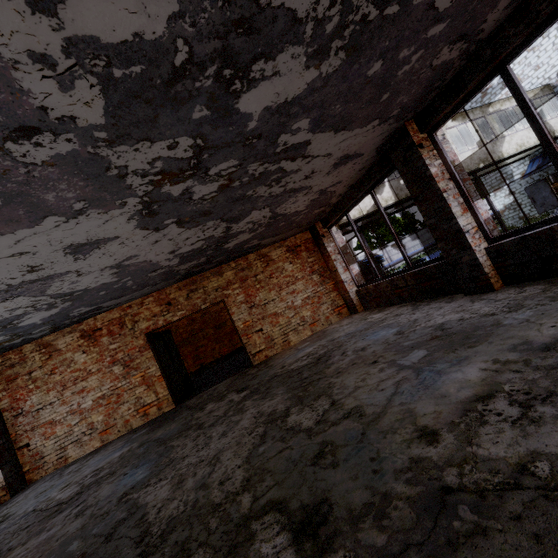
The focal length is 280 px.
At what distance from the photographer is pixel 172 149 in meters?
2.86

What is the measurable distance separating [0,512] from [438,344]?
8506 millimetres

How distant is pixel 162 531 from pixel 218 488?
0.52 m

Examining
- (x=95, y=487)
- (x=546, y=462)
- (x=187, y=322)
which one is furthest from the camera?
(x=187, y=322)

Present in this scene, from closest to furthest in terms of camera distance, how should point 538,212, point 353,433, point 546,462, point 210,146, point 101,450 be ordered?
1. point 546,462
2. point 353,433
3. point 210,146
4. point 101,450
5. point 538,212

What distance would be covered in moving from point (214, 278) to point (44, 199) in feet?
19.6

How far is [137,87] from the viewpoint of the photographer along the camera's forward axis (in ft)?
6.79

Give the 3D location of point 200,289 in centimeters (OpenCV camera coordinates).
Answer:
(-240, 33, 847)

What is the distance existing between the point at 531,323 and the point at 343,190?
16.4 feet

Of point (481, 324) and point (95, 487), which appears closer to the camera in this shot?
point (481, 324)

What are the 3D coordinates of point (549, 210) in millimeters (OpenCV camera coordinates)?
(18982, -4799, 19562)

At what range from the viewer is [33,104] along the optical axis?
1.86 metres

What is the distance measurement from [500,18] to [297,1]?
296 cm

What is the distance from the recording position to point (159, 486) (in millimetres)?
3236

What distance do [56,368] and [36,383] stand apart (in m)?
0.53

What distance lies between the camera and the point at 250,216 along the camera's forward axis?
19.0ft

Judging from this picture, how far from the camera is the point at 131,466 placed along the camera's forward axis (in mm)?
4461

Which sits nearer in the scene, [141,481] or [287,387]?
[141,481]

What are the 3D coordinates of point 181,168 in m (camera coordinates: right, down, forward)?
(-1.12, -1.28, 3.23)

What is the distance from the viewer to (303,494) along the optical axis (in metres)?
2.00

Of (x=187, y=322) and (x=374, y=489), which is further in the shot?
(x=187, y=322)

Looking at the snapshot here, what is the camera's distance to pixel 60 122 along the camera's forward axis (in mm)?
2059

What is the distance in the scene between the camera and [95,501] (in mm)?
3695
